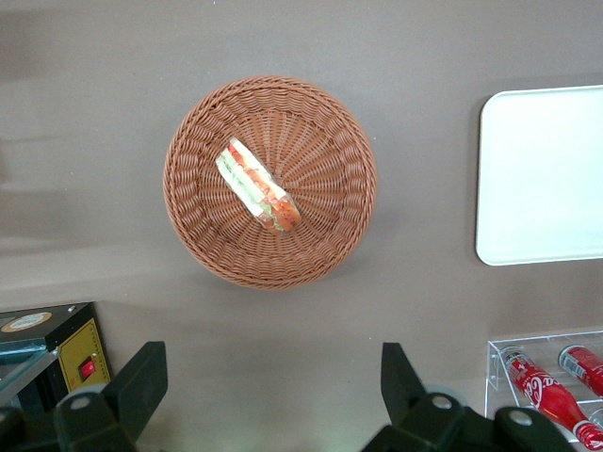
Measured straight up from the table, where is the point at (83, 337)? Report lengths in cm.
5.4 cm

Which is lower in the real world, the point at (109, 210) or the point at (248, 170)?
the point at (109, 210)

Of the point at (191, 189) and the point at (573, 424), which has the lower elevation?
the point at (191, 189)

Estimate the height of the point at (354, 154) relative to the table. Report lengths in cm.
4.1 cm

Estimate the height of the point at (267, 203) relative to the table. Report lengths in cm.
13.1 cm

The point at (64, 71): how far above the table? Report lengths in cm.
0.0 cm

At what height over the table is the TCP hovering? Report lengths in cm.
41.4 cm

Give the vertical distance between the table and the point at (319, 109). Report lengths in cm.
4.0 cm

